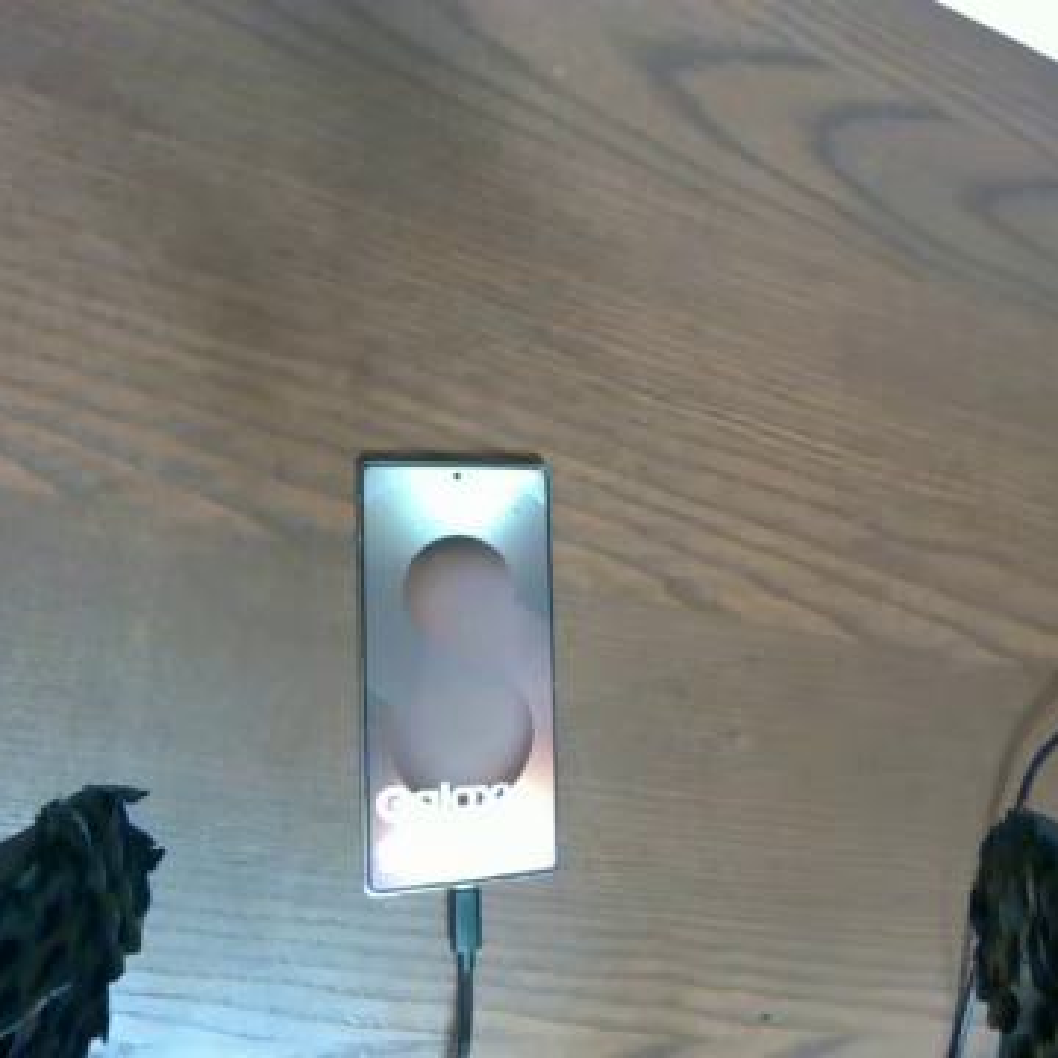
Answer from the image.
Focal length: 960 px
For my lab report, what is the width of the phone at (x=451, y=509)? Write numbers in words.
seventy-eight millimetres
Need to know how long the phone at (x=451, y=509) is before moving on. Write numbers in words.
one hundred sixty-six millimetres
